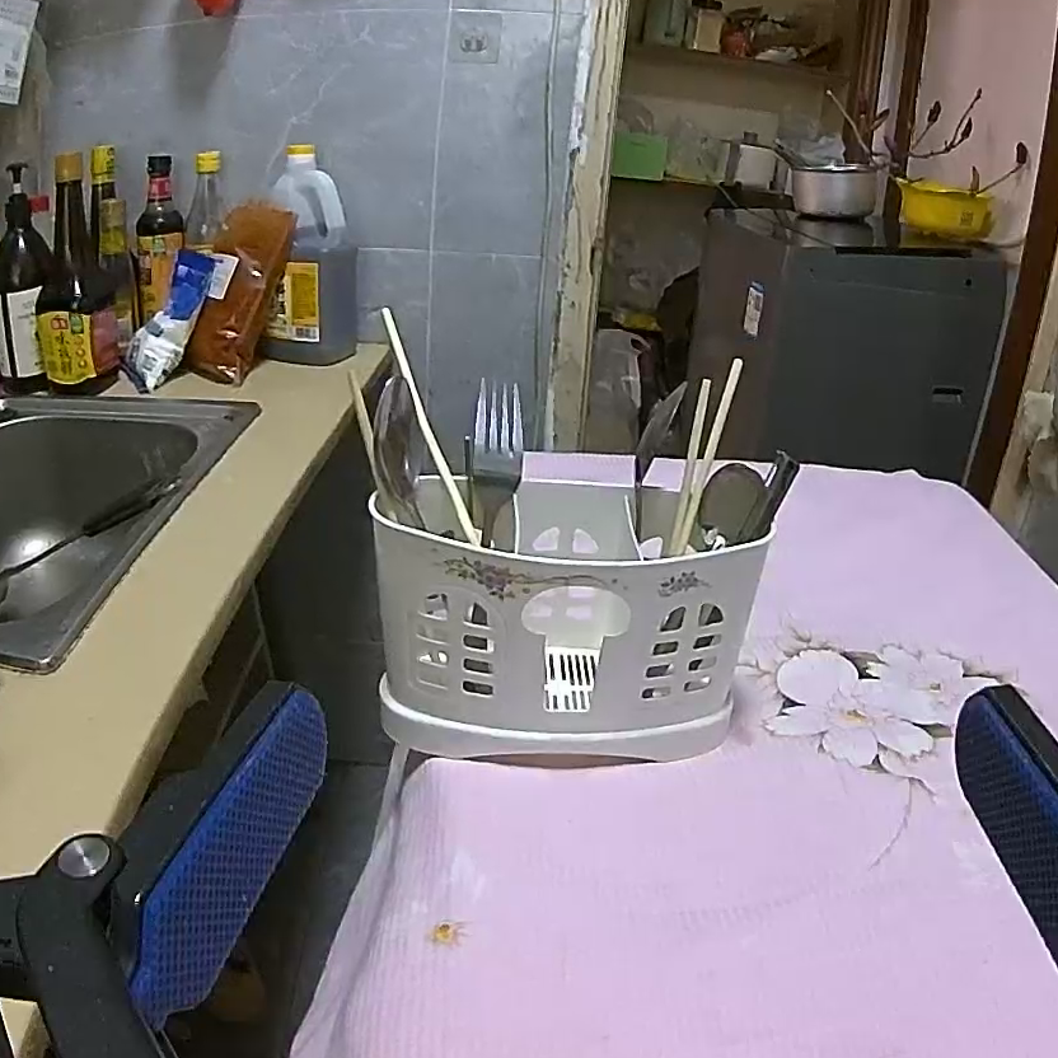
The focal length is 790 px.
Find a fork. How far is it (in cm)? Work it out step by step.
Pixel: (495, 436)
Endpoints: (495, 382), (495, 518)
Size in the image = 518 - 382 = 136 px
Actual size ≈ 7.1 cm
Depth = focal length × actual size / size in the image = 790 × 7.1 / 136 = 41.2 cm
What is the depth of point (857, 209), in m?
1.591
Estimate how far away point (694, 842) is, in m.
0.340
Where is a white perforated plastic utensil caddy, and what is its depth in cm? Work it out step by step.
Pixel: (572, 642)
Endpoints: (381, 615), (748, 620)
Size in the image = √((748 - 381)² + (620 - 615)²) = 367 px
Actual size ≈ 17.5 cm
Depth = focal length × actual size / size in the image = 790 × 17.5 / 367 = 37.7 cm
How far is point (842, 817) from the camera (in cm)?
35.8
